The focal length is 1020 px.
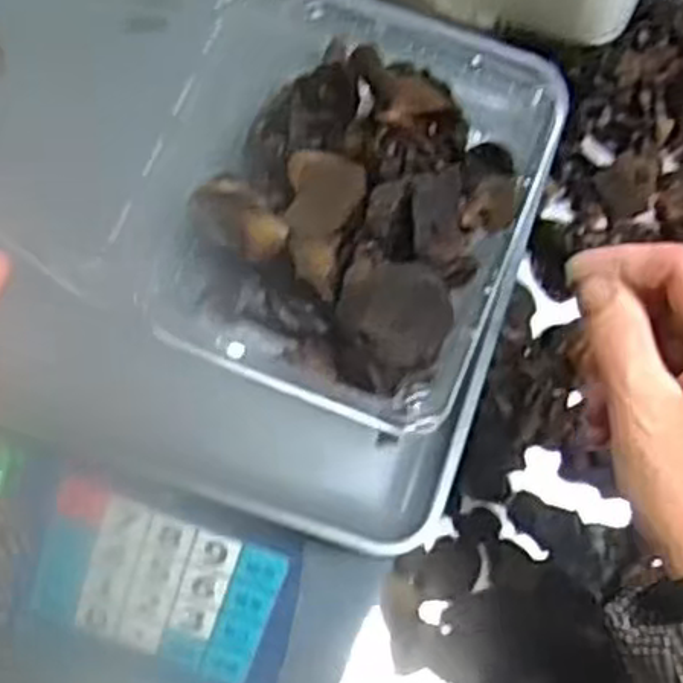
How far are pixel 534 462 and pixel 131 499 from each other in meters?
0.22

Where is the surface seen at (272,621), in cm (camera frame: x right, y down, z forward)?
(-3.3, 13.1, 47.2)

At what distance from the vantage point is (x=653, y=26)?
0.60m

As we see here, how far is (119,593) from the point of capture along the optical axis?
0.48 metres

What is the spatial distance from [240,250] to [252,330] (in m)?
0.04

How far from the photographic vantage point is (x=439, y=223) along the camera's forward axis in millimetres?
417

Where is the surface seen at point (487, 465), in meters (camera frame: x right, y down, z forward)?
(0.079, 0.069, 0.564)

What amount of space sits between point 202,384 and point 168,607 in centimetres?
10.9

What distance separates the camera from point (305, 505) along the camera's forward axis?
17.51 inches

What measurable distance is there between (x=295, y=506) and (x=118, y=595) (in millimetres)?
104

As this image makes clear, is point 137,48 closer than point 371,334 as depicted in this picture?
No

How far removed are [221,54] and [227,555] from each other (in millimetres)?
224

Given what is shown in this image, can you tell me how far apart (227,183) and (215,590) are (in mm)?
189

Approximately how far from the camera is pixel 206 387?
1.514ft

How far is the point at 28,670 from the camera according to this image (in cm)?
49.1

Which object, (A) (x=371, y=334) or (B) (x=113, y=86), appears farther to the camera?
(B) (x=113, y=86)

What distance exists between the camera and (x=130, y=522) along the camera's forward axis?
1.524 ft

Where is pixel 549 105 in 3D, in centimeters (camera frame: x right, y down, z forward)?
(8.9, -10.1, 45.0)

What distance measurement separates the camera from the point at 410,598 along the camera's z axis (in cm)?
54.0

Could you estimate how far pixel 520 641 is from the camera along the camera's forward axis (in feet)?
1.79
